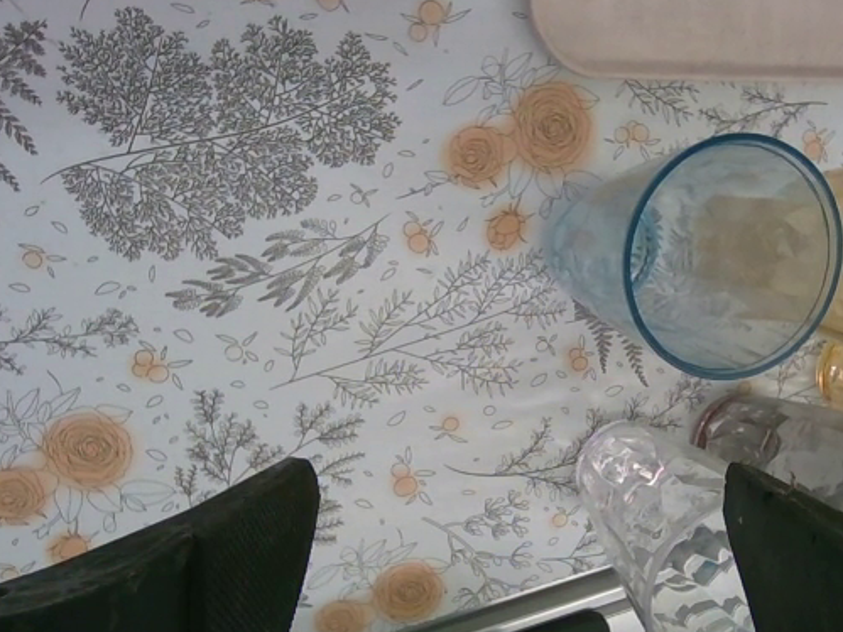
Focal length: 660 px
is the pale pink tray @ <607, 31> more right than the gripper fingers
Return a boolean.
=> true
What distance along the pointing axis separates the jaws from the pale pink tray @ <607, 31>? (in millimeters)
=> 267 mm
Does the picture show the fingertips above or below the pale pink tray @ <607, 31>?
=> below
